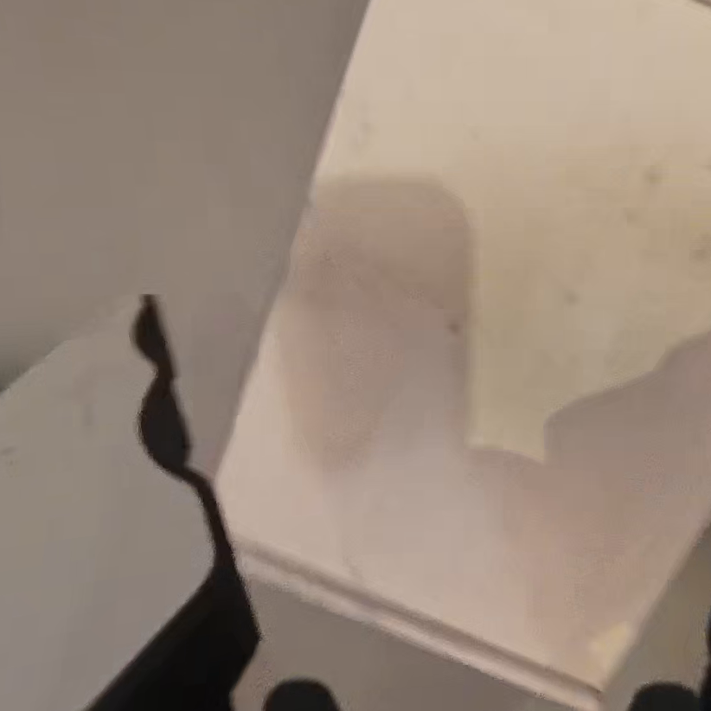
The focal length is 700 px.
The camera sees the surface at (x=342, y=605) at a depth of 16.7 centimetres.
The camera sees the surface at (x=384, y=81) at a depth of 12.6 centimetres.
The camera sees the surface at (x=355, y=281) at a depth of 14.1 centimetres.
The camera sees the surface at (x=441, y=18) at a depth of 11.9 centimetres.
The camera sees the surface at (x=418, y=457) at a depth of 15.0 centimetres.
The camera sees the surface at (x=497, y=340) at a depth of 13.6 centimetres.
